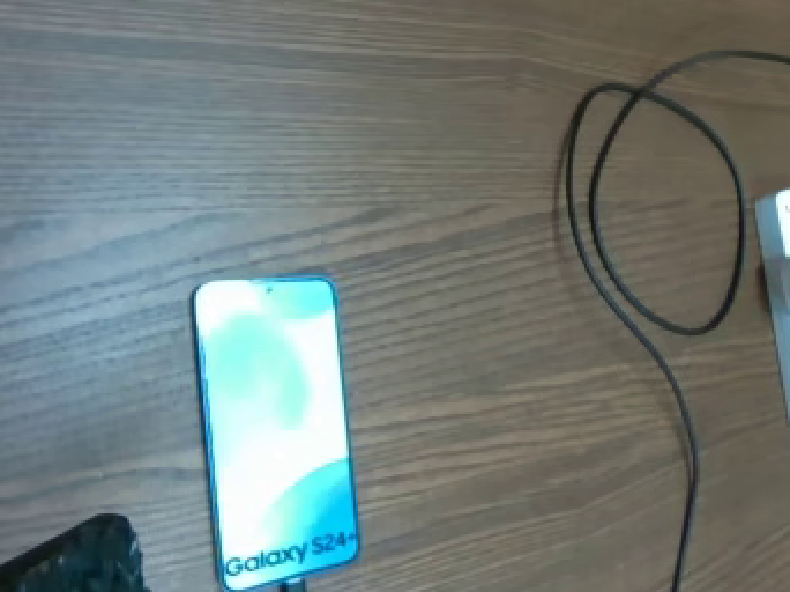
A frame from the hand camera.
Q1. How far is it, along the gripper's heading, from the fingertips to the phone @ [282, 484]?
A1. 23.8 cm.

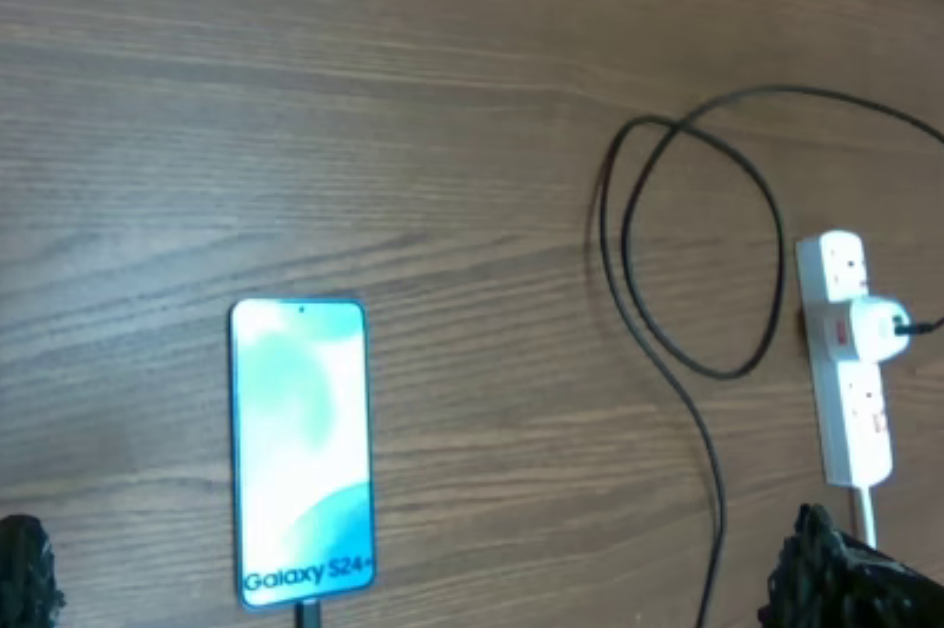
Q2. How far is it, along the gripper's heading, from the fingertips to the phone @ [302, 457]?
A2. 25.5 cm.

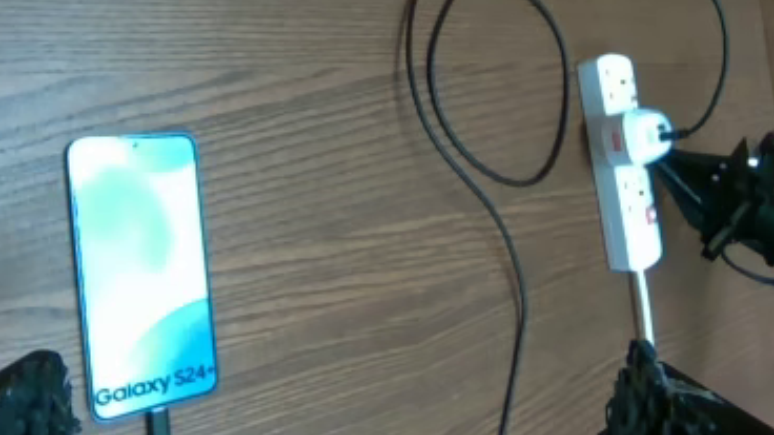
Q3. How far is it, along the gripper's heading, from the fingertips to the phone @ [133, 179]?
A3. 27.8 cm.

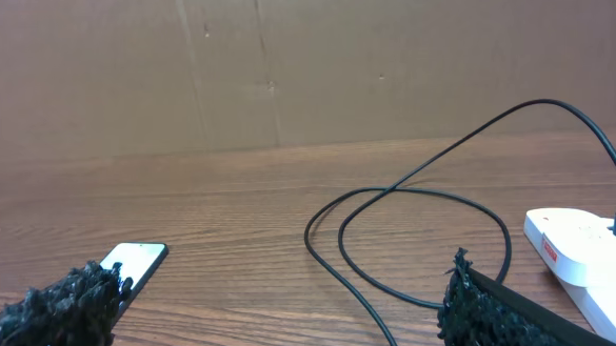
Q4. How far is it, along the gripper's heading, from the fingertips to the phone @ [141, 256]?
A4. 24.8 cm.

